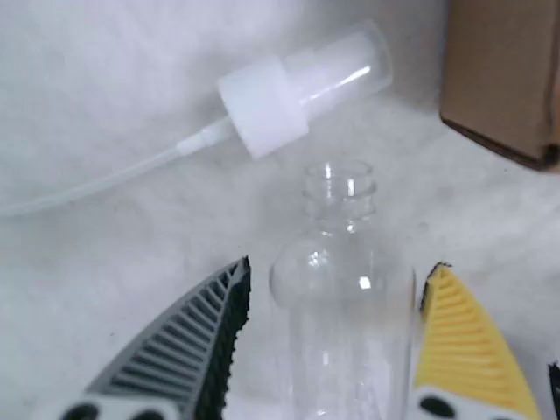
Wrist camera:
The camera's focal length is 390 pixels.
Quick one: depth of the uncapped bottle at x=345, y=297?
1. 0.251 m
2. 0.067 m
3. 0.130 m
3
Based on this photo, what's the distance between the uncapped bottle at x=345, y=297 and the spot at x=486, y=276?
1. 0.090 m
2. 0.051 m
2
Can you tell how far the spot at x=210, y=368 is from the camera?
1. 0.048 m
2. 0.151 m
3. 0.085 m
3
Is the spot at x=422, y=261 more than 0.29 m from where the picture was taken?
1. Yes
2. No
2
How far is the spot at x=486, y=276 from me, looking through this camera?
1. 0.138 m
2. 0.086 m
1
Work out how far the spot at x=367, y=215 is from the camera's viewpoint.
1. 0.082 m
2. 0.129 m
2
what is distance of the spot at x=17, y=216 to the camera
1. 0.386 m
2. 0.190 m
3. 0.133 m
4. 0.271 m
3
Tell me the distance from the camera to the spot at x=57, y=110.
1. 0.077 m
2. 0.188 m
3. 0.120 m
3
